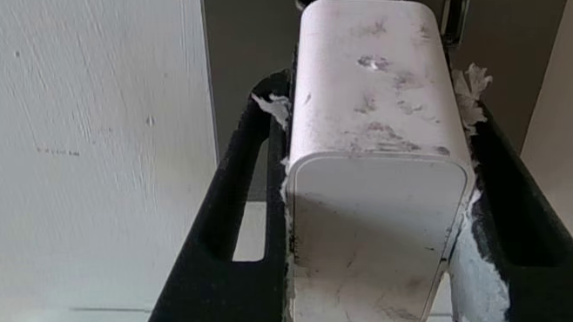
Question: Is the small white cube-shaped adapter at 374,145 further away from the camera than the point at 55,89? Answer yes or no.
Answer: No.

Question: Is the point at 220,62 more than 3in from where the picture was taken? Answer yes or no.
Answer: Yes.

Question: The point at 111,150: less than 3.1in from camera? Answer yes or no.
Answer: No.

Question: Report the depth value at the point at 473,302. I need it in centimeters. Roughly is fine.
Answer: 9cm.

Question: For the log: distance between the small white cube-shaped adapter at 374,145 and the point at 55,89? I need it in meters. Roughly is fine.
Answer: 0.11m.

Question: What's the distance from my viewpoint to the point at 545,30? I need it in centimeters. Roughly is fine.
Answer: 13cm.

